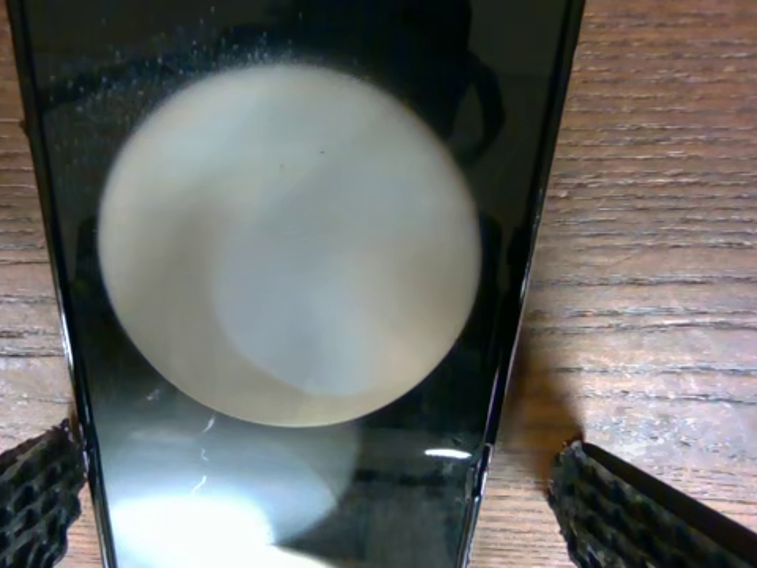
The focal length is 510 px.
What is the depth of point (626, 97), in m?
0.074
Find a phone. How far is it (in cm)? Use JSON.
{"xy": [350, 494], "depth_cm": 9.9}
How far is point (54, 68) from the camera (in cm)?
7.3
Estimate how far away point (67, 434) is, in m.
0.091
